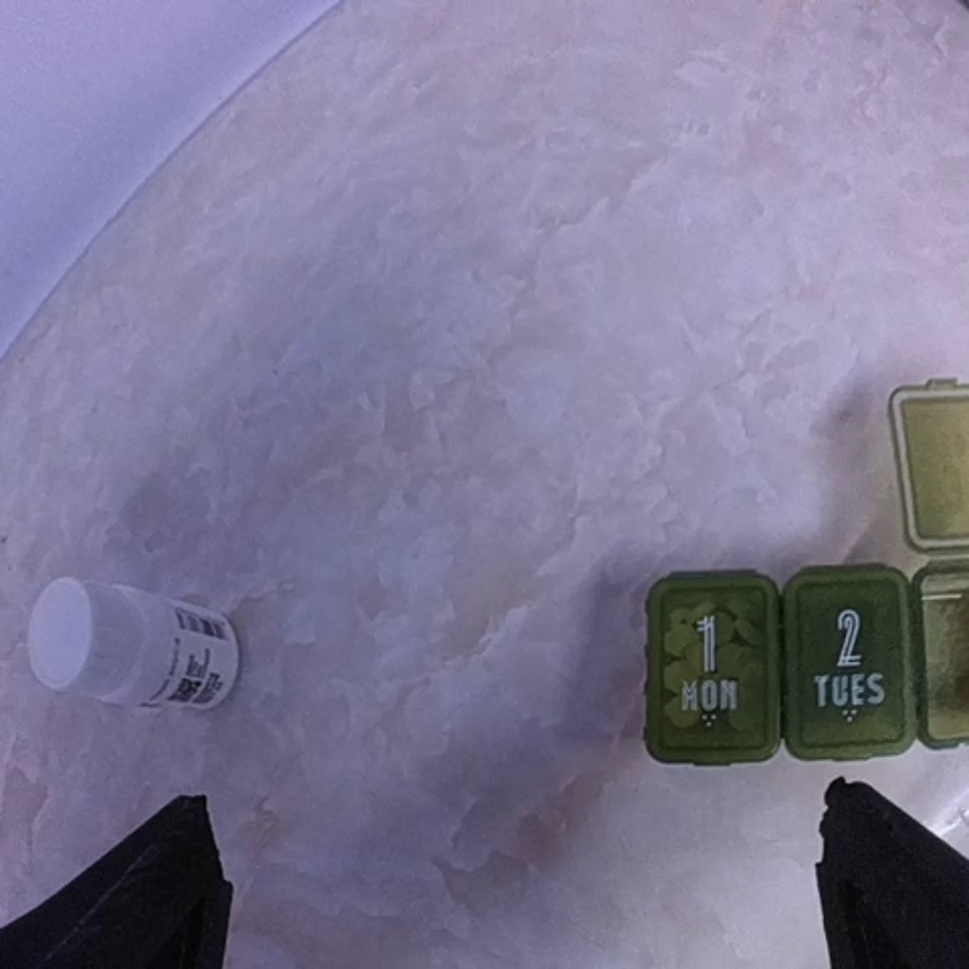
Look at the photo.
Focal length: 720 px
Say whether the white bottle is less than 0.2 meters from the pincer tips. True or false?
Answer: true
